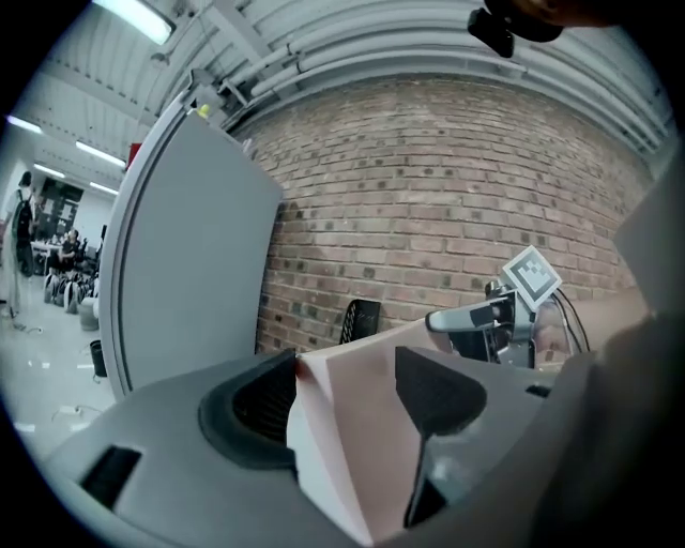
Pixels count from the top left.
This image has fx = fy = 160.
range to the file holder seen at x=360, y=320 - 21 inches
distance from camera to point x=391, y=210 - 22 inches
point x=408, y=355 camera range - 3 inches
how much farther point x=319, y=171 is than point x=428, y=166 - 7 inches
